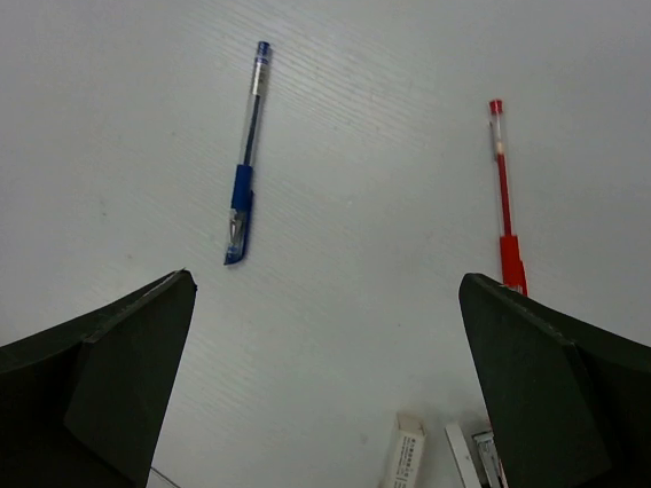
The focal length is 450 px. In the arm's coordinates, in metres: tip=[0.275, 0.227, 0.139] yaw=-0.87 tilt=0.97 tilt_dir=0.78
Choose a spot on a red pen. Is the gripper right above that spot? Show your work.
Red pen: at (502, 199)
Going straight down, the gripper lands at: (353, 275)
Error right in the picture ≈ 0.091 m
Error up in the picture ≈ 0.045 m
Picture right, in the arm's axes = (cos(yaw), sin(yaw)) = (cos(-0.87), sin(-0.87)) = (0.645, -0.764)
Picture up, in the arm's axes = (-sin(yaw), cos(yaw)) = (0.764, 0.645)
Move = error right × picture right + error up × picture up = 0.091 × (0.645, -0.764) + 0.045 × (0.764, 0.645) = (0.093, -0.040) m
New position = tip + move = (0.275, 0.227) + (0.093, -0.040) = (0.368, 0.187) m
Distance to move = √(0.093² + (-0.040)²) = 0.101 m
Lined up (within 0.02 m)? 0.101 ≥ 0.02, so no
